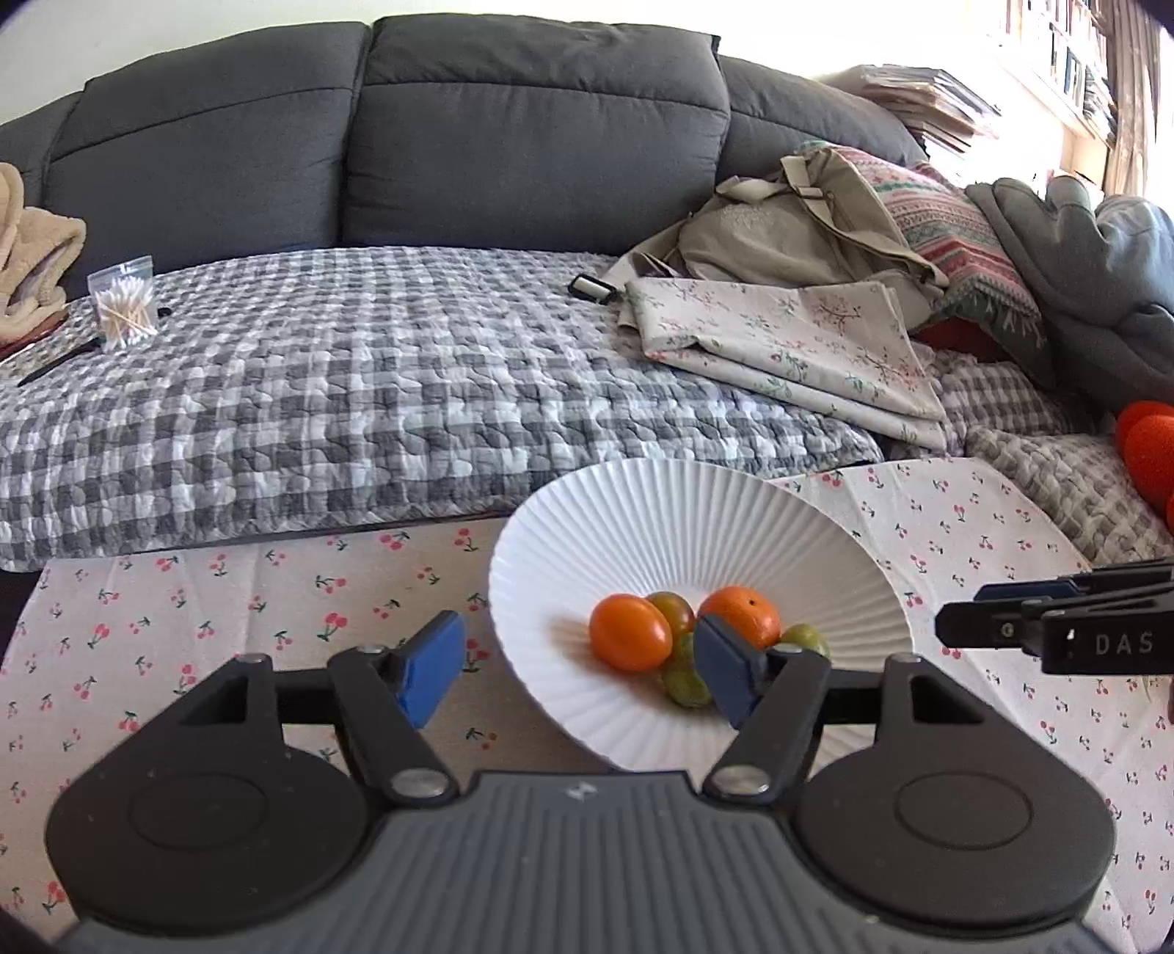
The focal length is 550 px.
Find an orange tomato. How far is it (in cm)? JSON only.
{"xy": [630, 630], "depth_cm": 22.8}
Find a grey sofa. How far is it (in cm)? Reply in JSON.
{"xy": [513, 132], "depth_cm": 66.1}
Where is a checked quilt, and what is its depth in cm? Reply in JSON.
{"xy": [366, 382], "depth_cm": 34.0}
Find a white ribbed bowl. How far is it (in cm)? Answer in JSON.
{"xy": [704, 514], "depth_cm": 32.1}
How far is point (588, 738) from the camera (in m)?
0.183
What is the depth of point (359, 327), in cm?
40.2
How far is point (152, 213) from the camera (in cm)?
54.5
